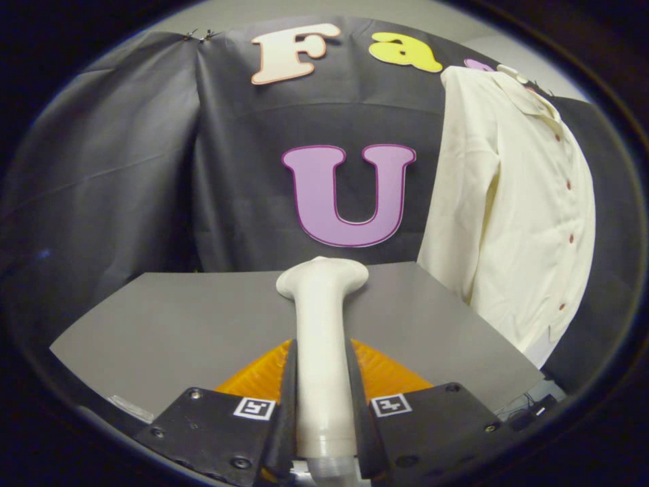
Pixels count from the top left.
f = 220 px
**For the cream shirt at (x=510, y=203) and pixel (x=365, y=89), which is farther from the camera?**
Pixel (x=365, y=89), it's more distant.

**Tell me: pixel (x=276, y=310) or pixel (x=231, y=190), which is nearer the camera?**
Pixel (x=276, y=310) is closer.

**Report the depth value at the grey table at (x=172, y=325). (Unit: centimetres) A rough figure will do.**
Depth: 20 centimeters.

**Please tell me the depth of pixel (x=473, y=247) as seen from the camera. (Unit: centimetres) A rough figure will do.**
Around 21 centimeters.

**I'd like the distance from the camera to pixel (x=422, y=186). (Unit: centimetres) A rough figure will do.**
Close to 50 centimeters.

**Which of the two, pixel (x=447, y=293) or pixel (x=185, y=140), is further from the camera?**
Pixel (x=185, y=140) is the farther one.

**Roughly how far is the grey table at (x=172, y=325) from the cream shirt at (x=510, y=203) in the actual scene? (Unit: centimetres) A rough figure will do.**
Estimated: 42 centimeters.

